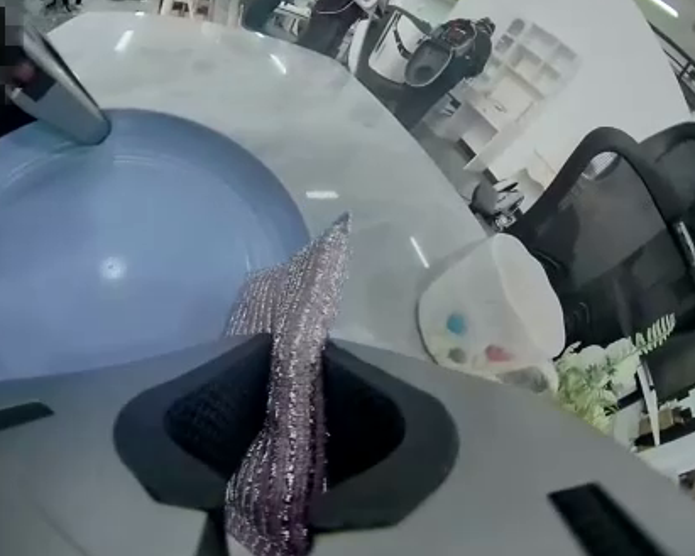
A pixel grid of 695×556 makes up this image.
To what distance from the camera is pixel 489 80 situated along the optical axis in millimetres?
2492

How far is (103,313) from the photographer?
0.347 feet

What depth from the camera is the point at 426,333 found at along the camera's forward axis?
0.712 feet

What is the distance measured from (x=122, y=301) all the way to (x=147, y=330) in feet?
0.076

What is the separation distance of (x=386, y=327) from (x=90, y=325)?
200 mm

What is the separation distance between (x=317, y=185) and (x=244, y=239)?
0.113 m

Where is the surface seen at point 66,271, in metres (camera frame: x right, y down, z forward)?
(-0.160, 0.007, 0.097)

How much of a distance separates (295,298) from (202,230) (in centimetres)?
10.0

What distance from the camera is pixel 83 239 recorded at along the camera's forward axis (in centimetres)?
10.7

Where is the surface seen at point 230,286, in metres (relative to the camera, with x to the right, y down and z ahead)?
(-0.073, 0.008, 0.152)

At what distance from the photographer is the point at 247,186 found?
0.559 ft

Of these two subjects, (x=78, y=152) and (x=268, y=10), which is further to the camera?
(x=268, y=10)

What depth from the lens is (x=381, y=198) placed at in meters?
0.294

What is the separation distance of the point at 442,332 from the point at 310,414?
14.0cm

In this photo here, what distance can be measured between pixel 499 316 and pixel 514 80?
372.0 cm

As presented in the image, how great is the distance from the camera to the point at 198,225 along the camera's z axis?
0.505 feet

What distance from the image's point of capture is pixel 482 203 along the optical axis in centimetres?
76.1

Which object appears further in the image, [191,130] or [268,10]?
[268,10]

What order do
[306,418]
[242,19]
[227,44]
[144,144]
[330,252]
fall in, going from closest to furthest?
[306,418]
[330,252]
[144,144]
[227,44]
[242,19]

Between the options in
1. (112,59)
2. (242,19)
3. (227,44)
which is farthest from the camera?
(242,19)

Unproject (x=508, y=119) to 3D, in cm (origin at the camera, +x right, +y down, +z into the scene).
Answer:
(197.2, -169.9, 246.7)

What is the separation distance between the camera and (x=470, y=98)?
2628 mm

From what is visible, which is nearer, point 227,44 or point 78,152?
point 78,152
